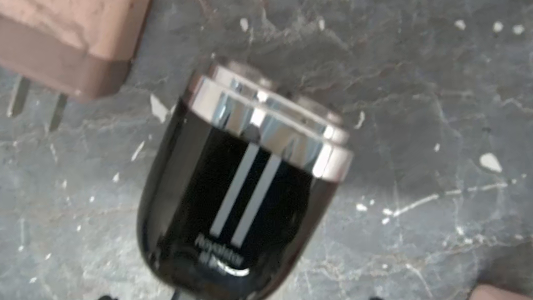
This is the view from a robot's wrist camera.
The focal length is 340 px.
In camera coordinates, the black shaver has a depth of 9.6 centimetres.
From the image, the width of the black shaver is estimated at 5.1 centimetres.
